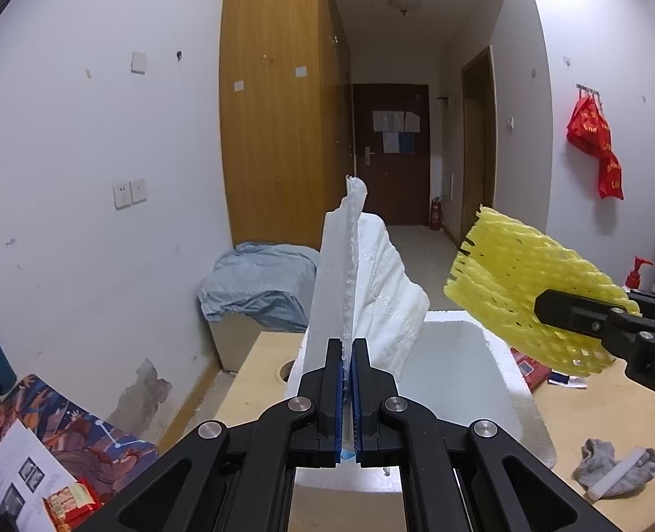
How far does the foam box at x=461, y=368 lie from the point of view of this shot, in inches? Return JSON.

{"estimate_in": 9.8}

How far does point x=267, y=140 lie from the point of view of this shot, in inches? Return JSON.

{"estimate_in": 57.2}

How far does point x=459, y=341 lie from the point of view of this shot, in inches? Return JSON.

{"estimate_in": 9.8}

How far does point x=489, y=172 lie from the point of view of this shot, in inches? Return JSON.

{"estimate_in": 83.9}

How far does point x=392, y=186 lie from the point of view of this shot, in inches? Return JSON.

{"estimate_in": 151.8}

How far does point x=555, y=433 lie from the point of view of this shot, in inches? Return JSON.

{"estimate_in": 9.3}

